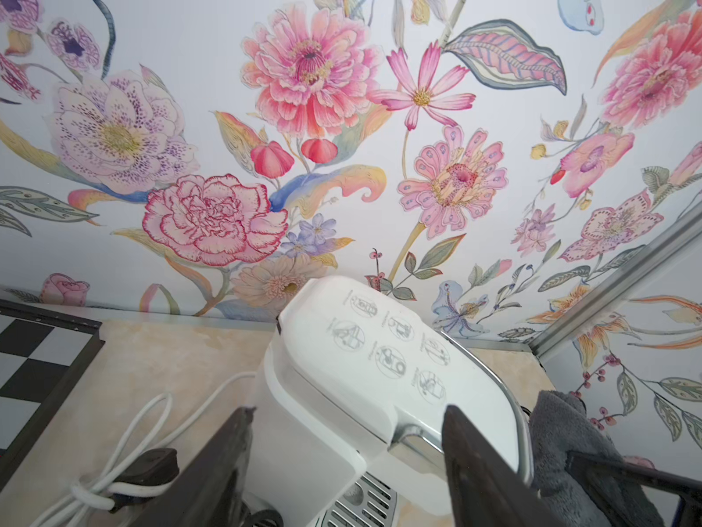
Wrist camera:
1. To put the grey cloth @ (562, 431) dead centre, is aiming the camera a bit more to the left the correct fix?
No
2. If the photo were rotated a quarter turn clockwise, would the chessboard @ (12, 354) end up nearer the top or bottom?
Top
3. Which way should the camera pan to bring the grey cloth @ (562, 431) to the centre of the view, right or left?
Right
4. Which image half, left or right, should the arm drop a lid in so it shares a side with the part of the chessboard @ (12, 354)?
Left
